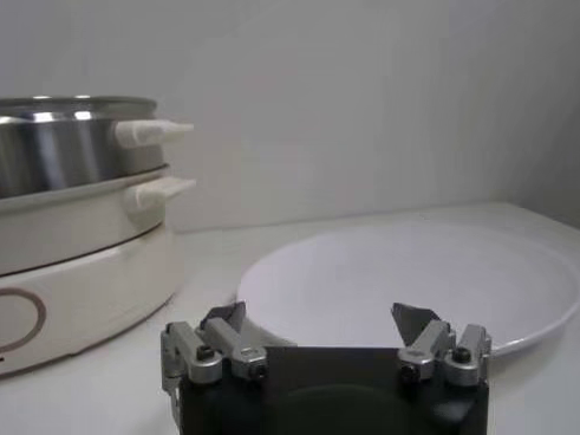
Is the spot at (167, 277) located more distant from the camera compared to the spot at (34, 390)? Yes.
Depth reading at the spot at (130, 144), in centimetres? That's 35.1 cm.
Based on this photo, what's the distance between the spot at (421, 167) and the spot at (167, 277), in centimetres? 49.2 cm
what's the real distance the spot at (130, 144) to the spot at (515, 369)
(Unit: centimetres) My estimate is 35.6 cm.
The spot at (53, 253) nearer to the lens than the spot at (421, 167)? Yes.
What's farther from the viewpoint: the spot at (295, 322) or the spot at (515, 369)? I'd go with the spot at (295, 322).
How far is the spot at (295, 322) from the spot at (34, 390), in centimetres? Estimated: 21.9 cm.
